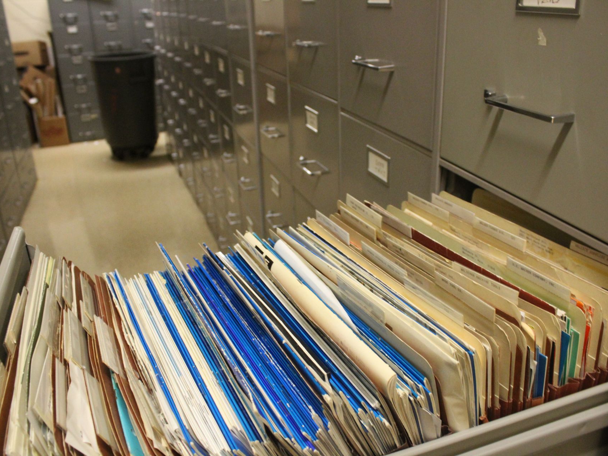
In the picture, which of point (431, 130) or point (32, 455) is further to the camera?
point (431, 130)

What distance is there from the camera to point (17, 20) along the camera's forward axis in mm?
5845

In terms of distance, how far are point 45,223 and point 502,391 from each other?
12.8ft

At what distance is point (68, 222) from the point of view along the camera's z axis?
12.8ft

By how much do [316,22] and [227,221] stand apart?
1.79 m

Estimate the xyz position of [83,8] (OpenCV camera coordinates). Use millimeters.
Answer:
(-2280, -2271, 5624)

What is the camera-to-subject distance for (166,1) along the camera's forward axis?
4054 millimetres

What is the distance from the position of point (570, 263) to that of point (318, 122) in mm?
1011

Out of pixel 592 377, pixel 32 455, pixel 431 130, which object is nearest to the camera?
pixel 32 455

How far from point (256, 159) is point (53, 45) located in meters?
4.45

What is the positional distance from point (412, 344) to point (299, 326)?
141 mm

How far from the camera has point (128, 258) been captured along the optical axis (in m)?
3.32

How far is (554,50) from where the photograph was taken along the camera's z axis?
0.73 m

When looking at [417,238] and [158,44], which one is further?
[158,44]

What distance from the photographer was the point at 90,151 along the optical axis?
5.60m

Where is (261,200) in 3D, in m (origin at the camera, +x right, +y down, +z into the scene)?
(-0.20, -0.13, 2.51)

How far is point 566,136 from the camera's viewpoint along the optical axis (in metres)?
0.73

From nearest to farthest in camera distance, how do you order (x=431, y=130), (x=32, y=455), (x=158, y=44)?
(x=32, y=455)
(x=431, y=130)
(x=158, y=44)

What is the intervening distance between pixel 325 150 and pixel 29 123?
5.22m

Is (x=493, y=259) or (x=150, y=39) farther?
(x=150, y=39)

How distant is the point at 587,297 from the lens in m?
0.67

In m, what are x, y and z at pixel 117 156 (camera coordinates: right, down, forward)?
(-1.82, -0.70, 5.28)

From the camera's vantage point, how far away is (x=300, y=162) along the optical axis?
176 centimetres
